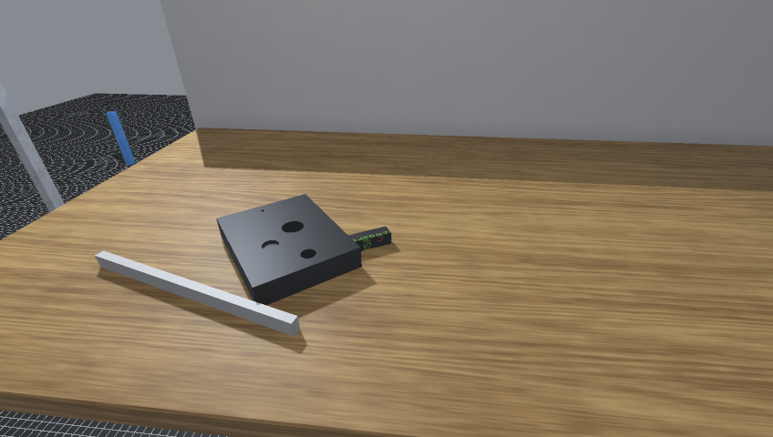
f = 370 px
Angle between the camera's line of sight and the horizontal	31°
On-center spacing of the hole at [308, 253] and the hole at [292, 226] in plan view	6.9 cm
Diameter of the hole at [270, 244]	2.1 cm
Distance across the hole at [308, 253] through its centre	1.9 cm
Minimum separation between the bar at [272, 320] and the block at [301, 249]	0.6 cm
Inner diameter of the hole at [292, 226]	3.0 cm
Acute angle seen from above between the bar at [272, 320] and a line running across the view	23°
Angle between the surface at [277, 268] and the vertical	90°
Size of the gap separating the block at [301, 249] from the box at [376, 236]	0.5 cm
